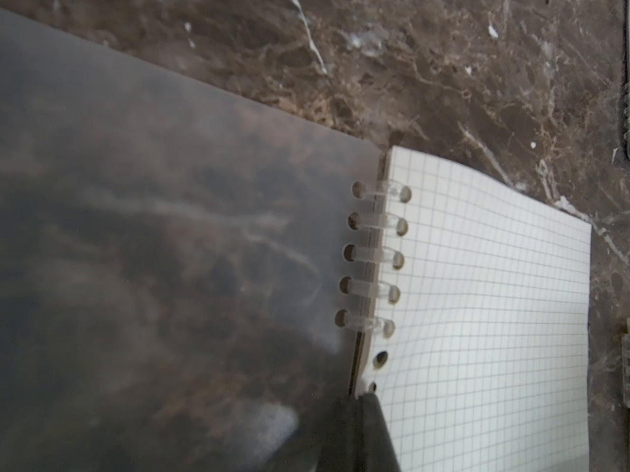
Robot, is the small white notebook at <481, 377> under 200mm from your finger tips?
[A] No [B] Yes
[B] Yes
